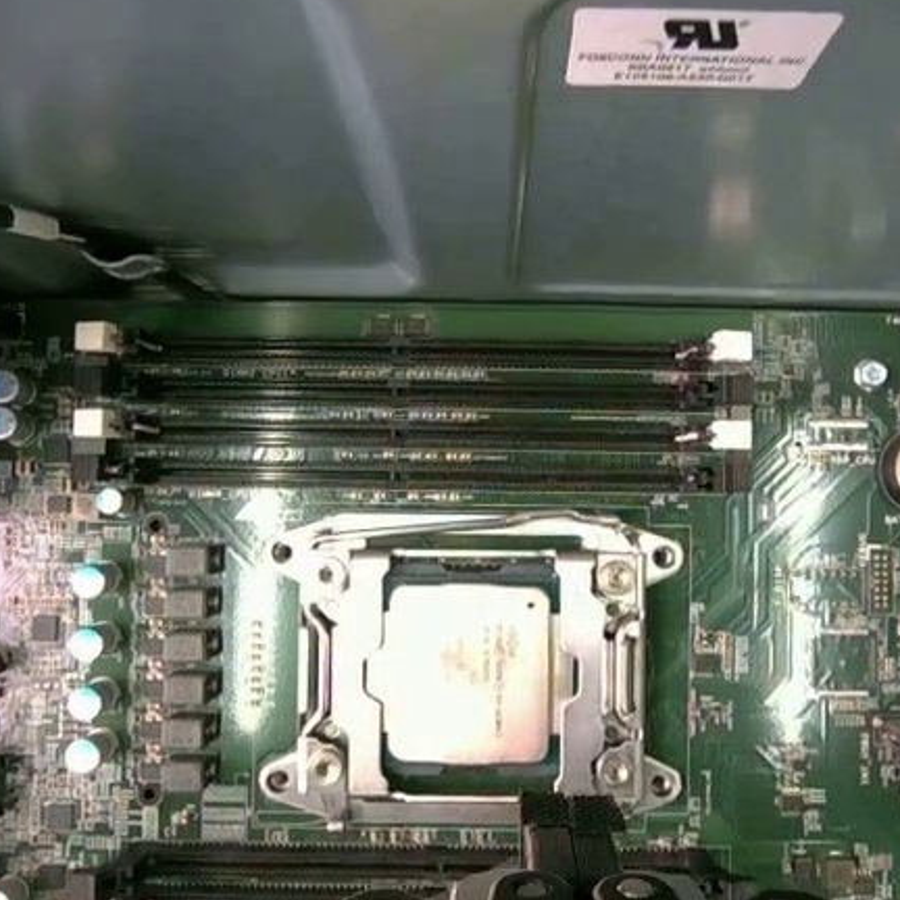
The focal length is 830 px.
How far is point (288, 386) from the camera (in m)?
0.20
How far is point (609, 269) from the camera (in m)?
0.19
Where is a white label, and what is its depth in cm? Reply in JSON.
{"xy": [623, 46], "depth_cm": 9.7}
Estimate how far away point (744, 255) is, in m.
0.17
